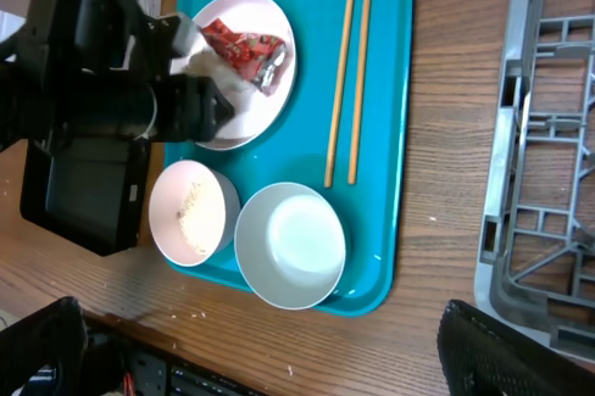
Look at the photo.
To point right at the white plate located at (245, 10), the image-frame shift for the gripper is up.
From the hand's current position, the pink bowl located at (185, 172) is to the left.
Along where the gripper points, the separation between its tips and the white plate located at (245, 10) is forty-two centimetres.
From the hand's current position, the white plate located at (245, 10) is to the left.
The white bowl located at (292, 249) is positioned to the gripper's right.
